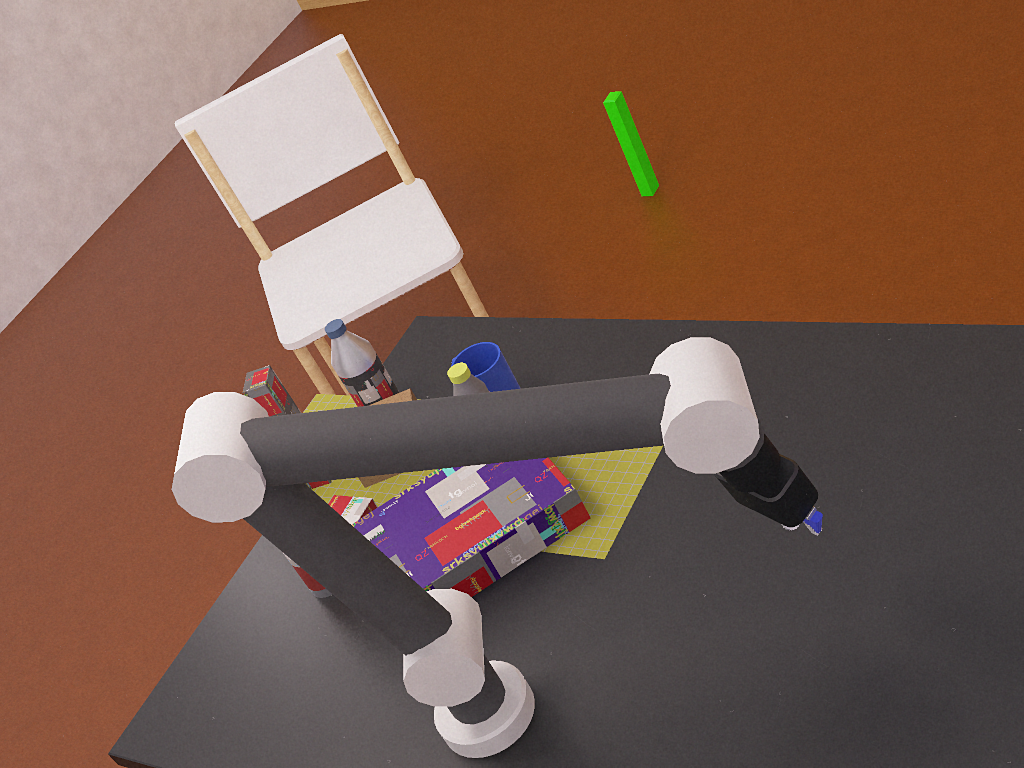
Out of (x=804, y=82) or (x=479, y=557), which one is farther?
(x=804, y=82)

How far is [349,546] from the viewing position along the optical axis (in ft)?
5.014

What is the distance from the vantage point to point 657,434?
137.8 centimetres

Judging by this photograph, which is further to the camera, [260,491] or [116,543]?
[116,543]

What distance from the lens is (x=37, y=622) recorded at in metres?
3.510

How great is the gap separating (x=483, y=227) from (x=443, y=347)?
5.738 ft

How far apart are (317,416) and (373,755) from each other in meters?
0.534

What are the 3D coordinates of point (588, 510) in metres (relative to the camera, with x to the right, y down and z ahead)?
(0.102, 0.168, 1.935)

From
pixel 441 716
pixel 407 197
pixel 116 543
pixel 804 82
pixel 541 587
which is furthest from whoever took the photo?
pixel 804 82

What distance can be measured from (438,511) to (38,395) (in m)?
2.727

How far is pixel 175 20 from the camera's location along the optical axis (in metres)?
5.319

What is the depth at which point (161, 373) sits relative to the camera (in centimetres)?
415.7

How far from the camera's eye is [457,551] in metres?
1.886

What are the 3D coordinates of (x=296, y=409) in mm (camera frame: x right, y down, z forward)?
(-319, 38, 2157)

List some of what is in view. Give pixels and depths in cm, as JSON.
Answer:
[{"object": "box", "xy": [474, 522], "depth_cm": 191.4}]

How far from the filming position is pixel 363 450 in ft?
4.627

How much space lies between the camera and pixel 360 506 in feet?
6.829

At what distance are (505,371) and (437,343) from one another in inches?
11.31
